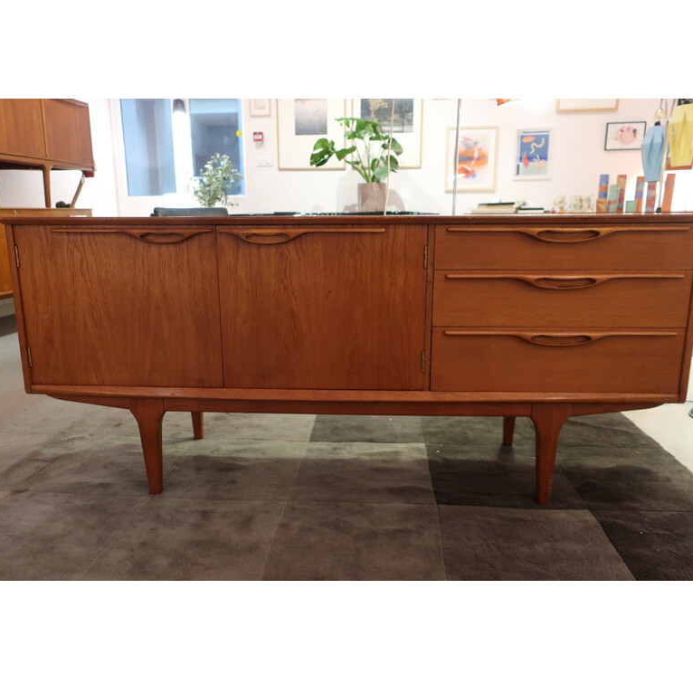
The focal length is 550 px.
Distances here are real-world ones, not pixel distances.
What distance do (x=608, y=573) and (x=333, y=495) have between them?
811 millimetres

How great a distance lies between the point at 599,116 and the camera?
4547mm

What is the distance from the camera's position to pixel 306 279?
157cm

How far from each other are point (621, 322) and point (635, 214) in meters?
0.29

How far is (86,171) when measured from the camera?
5.12 m

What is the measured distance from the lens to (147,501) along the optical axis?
1.76m

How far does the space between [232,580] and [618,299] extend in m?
1.25

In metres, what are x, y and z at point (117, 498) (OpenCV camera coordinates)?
(-0.74, 0.49, 1.79)

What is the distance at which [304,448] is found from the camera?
7.11ft

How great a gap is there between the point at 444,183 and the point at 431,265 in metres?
3.56

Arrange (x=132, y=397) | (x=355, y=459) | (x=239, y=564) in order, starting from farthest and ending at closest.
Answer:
(x=355, y=459) > (x=132, y=397) > (x=239, y=564)

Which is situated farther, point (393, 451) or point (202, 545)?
point (393, 451)

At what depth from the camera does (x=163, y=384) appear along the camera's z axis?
1691 mm

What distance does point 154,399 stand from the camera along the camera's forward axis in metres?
1.70

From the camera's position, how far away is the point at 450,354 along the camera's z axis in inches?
63.0

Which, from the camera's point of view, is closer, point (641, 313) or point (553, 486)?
point (641, 313)

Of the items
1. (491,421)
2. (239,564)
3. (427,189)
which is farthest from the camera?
(427,189)

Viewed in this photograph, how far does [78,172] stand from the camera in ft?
18.1

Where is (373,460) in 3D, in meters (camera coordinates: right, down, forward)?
(0.10, 0.42, 2.05)

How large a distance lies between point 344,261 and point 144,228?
579 millimetres

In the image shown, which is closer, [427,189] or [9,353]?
[9,353]

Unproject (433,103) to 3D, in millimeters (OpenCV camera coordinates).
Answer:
(733, -2040, 4611)

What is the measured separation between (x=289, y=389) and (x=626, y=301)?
985 millimetres
